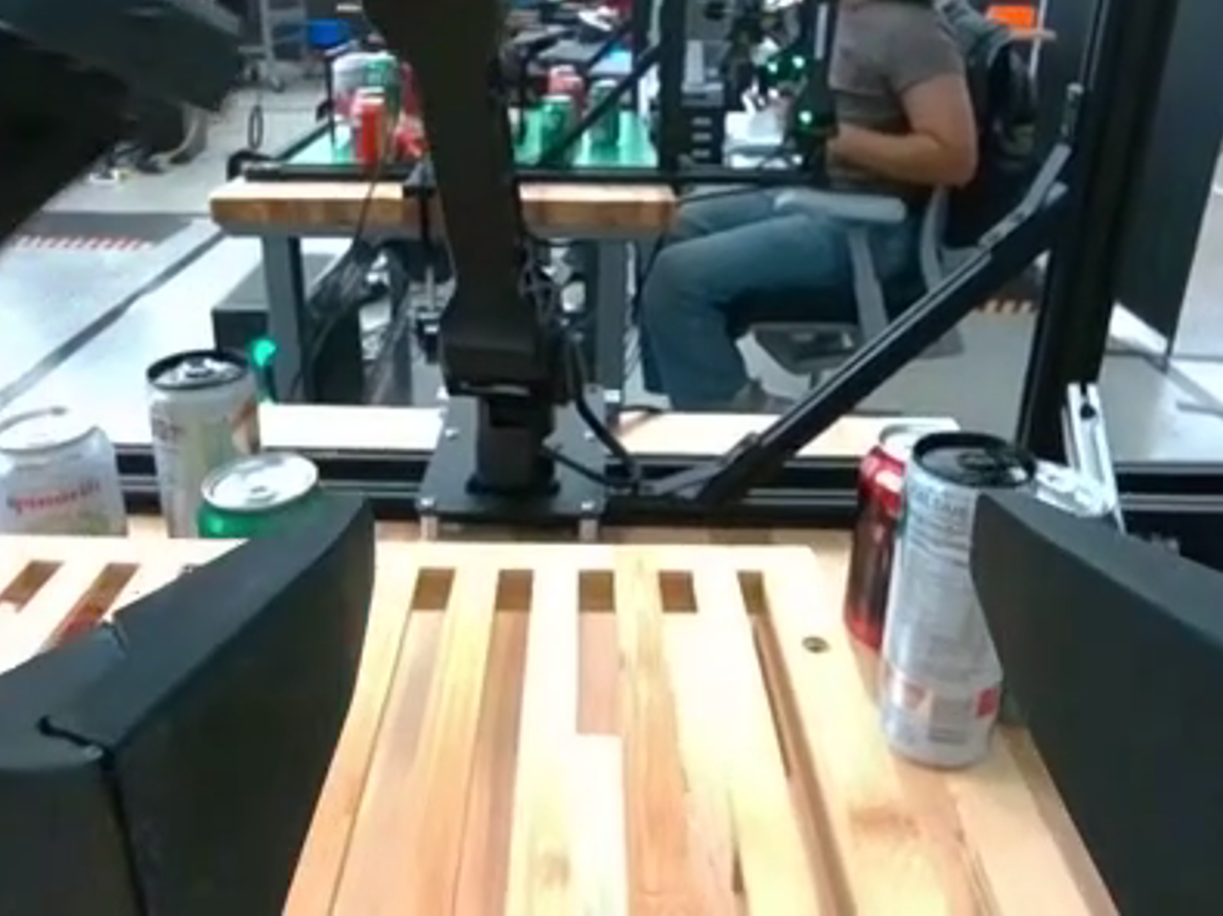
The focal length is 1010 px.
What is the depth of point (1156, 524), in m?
0.707
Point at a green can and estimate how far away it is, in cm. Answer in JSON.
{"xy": [258, 493], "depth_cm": 48.5}
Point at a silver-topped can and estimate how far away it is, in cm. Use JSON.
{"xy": [202, 379], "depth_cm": 54.1}
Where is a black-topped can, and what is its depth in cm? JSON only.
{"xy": [967, 465], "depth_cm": 46.4}
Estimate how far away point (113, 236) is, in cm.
441.8
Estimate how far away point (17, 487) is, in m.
0.530
